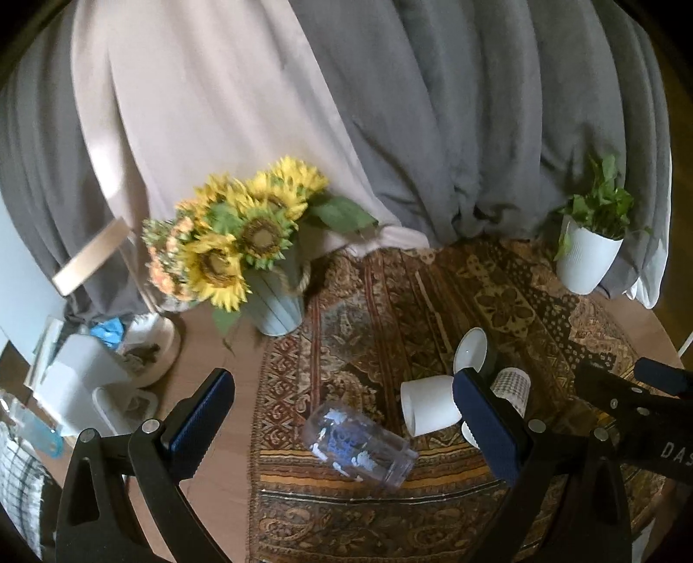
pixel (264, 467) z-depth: 0.28 meters
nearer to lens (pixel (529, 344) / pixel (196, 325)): Pixel (529, 344)
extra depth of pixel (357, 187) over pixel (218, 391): 0.34 meters
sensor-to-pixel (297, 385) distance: 0.37 meters
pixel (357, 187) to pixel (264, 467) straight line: 0.45 meters
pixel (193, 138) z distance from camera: 0.33 meters
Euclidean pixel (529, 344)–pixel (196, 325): 0.64 meters
